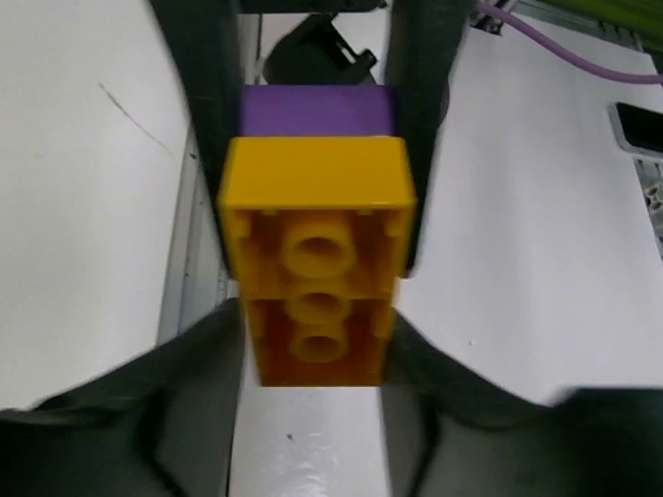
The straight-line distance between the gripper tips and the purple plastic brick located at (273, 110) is 64 millimeters.
